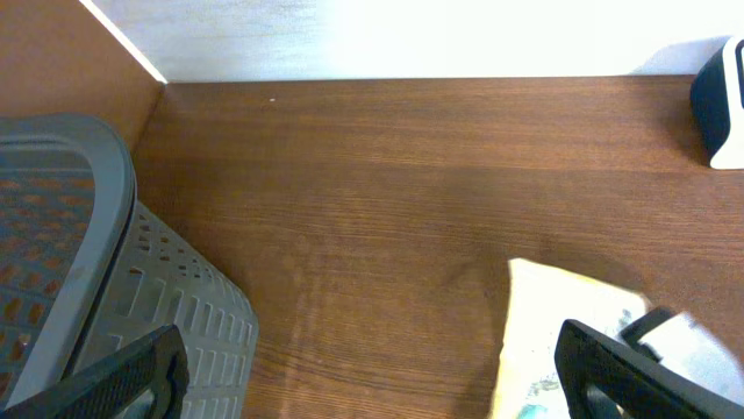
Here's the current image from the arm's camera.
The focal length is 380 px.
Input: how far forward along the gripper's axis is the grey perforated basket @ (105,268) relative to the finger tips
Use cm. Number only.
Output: 7.4
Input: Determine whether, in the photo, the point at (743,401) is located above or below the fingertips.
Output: Below.
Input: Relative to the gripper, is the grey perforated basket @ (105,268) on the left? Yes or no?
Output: Yes.
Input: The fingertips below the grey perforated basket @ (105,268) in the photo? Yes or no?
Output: Yes.
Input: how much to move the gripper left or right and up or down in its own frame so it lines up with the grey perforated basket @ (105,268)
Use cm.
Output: left: 12.5, down: 2.9
